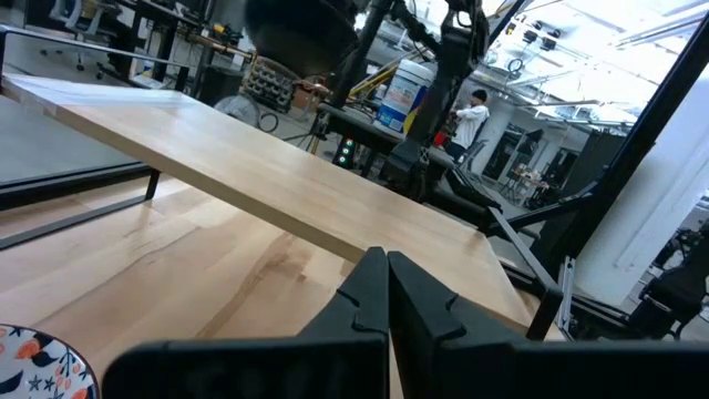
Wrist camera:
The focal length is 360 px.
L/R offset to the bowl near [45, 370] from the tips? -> 19.6 cm left, approximately.
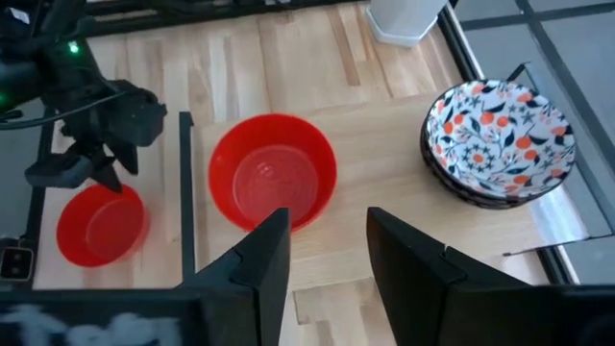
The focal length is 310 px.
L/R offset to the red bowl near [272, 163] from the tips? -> 4.6 cm left, approximately.
